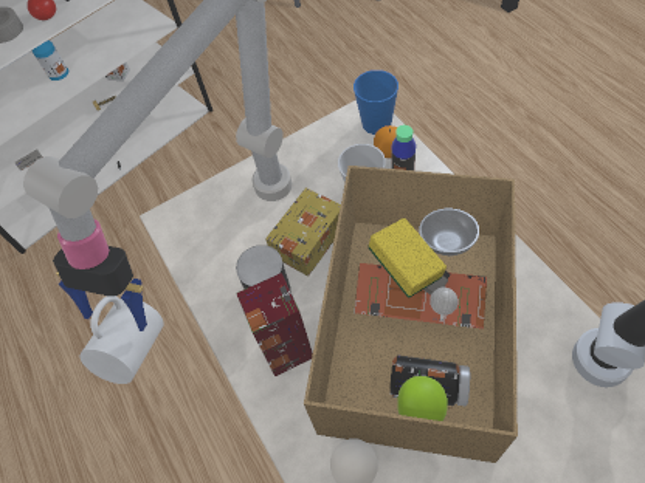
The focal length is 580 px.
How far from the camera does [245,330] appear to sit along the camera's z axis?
3.239 feet

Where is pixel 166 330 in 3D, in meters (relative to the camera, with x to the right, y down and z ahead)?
(-0.500, 0.283, 1.895)

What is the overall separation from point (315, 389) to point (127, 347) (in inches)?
11.29

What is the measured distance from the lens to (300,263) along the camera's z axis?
999mm

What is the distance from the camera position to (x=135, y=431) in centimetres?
174.5

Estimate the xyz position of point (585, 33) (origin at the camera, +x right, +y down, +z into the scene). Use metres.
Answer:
(1.120, -0.889, 2.401)

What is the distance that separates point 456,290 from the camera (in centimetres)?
88.6

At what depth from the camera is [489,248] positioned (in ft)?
3.339

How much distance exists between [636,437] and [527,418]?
0.491 ft

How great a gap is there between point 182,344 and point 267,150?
1062 millimetres

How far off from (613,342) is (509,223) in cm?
21.5

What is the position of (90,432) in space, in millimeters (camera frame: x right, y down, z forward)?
(-679, 557, 1755)

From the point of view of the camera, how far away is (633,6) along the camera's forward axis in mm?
2456

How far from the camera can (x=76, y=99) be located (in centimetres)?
215.4

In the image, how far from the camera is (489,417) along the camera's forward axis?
87.9 centimetres

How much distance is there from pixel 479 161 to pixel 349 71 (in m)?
0.696

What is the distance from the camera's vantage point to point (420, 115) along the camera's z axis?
225.4cm

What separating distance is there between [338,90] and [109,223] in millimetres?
1040
